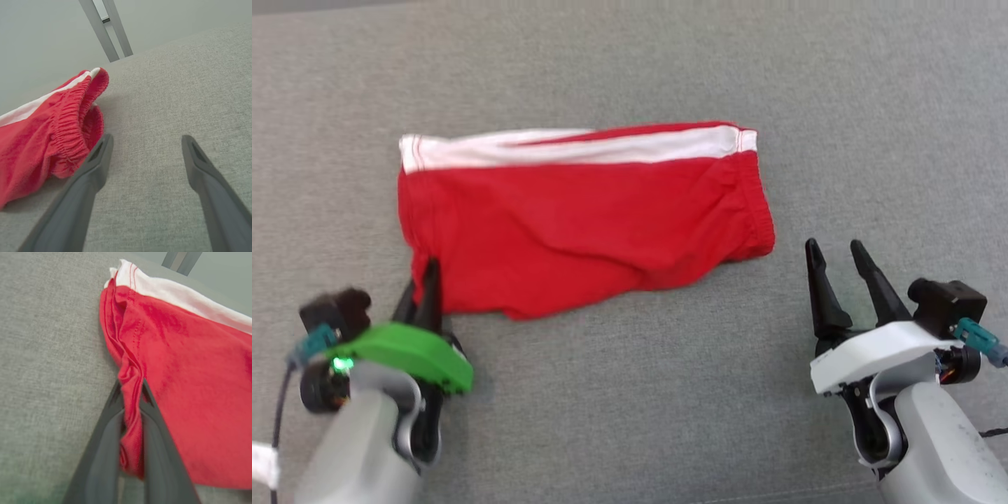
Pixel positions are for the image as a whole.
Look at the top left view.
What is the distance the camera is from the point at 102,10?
552 millimetres

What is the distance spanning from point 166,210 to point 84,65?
65.9 cm

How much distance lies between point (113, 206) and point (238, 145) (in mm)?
106

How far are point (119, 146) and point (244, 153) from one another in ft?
0.344

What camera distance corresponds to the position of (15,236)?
14.9 cm

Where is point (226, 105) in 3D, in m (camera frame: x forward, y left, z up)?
(0.153, -0.094, 0.019)

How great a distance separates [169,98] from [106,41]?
1.692 ft

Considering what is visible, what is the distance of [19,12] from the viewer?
56.7 cm

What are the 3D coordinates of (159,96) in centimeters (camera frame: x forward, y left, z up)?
(19.8, -3.9, 3.4)

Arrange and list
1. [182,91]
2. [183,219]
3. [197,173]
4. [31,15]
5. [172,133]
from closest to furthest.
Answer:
[197,173]
[183,219]
[172,133]
[182,91]
[31,15]

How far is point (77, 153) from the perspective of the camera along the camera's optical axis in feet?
0.441

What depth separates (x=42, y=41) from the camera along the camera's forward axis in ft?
2.056

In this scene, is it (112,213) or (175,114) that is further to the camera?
(175,114)

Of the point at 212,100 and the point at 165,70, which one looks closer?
the point at 212,100

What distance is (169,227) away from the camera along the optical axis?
4.27 inches

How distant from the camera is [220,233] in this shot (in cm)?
5.6

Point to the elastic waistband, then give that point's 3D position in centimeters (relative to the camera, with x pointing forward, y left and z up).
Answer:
(70, 122), at (13.8, 4.2, 0.3)

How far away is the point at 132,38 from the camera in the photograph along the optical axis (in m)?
0.596
